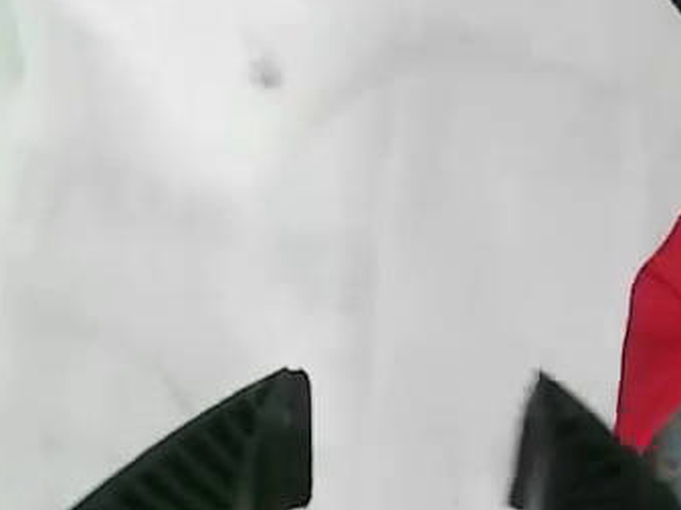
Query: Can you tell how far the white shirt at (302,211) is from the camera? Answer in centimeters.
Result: 18.9 centimeters.
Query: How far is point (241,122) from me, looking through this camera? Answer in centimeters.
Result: 18.7 centimeters.
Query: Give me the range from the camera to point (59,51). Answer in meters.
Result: 0.188 meters.
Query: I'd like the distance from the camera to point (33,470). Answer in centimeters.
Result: 18.6 centimeters.
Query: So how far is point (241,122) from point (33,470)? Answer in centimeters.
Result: 8.1 centimeters.
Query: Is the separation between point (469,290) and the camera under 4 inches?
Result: Nope.
